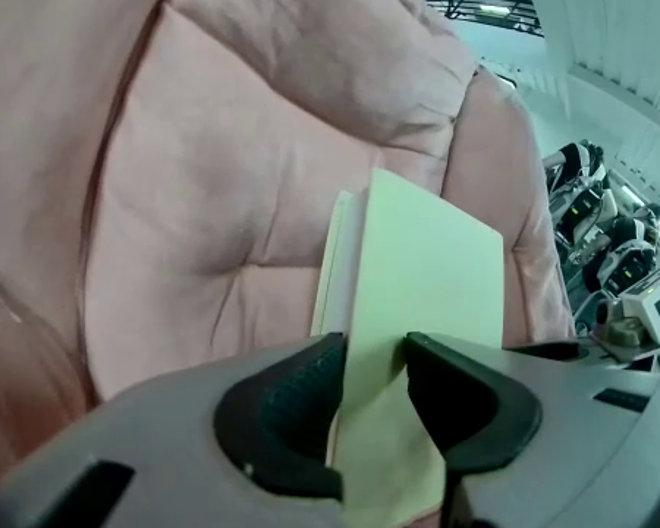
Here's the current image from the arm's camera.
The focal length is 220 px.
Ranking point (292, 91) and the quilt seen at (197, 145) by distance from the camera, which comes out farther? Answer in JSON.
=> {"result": "point (292, 91)"}
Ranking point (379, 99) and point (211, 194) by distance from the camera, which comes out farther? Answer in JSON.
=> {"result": "point (379, 99)"}
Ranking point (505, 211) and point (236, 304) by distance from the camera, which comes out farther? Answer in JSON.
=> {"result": "point (505, 211)"}
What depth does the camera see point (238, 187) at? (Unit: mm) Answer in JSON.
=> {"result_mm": 141}
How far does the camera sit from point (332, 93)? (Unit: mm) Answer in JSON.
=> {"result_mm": 153}
